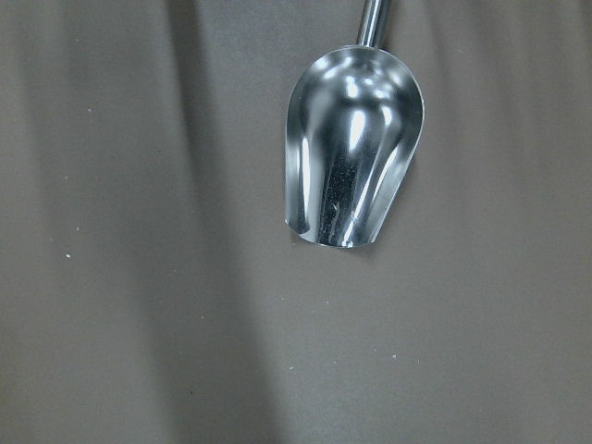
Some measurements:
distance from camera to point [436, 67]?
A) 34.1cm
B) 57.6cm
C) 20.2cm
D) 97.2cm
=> A
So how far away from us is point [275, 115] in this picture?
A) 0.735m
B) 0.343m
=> B
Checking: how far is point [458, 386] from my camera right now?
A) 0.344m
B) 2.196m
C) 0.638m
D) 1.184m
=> A
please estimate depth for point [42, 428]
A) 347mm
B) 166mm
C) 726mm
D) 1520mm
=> A
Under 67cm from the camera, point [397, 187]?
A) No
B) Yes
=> B
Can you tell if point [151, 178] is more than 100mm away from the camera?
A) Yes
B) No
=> A
